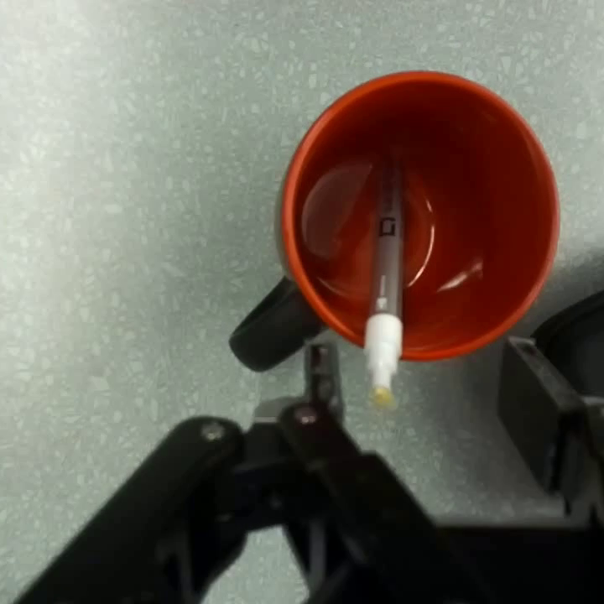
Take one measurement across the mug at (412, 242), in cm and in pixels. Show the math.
Physical size ~ 8.6 cm
Edges: (281, 197), (541, 286)
Size in the image = sqrt((541 - 281)**2 + (286 - 197)**2) = 275 px
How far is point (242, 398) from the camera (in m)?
0.27
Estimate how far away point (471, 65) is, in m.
0.28
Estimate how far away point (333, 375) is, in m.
0.15
